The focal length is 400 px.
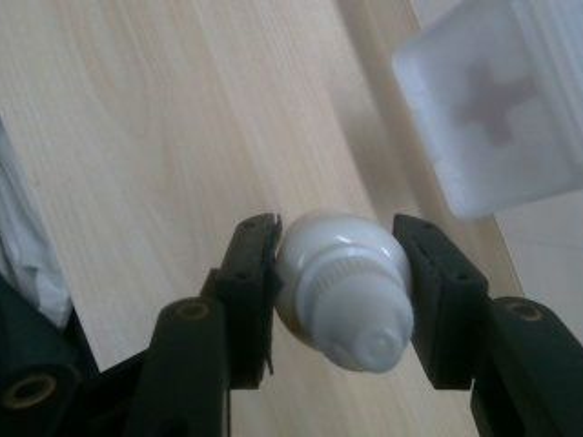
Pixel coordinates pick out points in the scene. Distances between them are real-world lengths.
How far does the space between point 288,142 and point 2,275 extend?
8.37 inches

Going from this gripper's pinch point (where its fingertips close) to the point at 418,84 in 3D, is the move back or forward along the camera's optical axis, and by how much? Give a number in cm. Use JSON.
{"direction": "forward", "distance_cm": 2.9}

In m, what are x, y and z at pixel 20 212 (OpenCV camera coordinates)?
(-0.180, -0.004, 0.263)

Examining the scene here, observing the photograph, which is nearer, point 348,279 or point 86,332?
point 348,279

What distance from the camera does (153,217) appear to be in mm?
196

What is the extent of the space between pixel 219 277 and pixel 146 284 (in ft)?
0.45

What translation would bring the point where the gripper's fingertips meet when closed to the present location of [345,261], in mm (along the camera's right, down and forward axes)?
(1, 0, -33)

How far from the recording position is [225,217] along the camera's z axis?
0.644 feet

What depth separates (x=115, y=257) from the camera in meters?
0.20

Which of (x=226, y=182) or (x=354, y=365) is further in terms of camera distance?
(x=226, y=182)

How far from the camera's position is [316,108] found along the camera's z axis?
19.4 cm

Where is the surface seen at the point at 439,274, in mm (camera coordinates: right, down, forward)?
(29, 11, 77)

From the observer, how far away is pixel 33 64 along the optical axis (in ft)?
0.63

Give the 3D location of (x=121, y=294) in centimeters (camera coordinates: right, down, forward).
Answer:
(-8.5, 3.8, 19.8)

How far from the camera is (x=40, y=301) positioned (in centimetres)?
26.6

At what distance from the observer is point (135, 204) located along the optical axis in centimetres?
19.6

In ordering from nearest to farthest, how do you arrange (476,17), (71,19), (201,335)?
(201,335), (476,17), (71,19)

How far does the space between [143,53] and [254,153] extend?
0.237ft

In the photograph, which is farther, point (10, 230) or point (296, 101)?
point (10, 230)

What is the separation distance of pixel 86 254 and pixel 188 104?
90mm

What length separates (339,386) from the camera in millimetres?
201

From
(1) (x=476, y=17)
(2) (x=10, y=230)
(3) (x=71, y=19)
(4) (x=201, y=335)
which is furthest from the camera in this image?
(2) (x=10, y=230)

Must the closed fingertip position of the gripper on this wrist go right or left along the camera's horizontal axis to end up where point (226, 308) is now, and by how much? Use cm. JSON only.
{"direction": "left", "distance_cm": 2.2}

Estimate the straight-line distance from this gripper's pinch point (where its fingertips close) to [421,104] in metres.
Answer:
0.07

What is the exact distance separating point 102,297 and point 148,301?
23 millimetres

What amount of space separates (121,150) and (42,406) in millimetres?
162

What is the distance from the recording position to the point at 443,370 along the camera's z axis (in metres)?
0.08
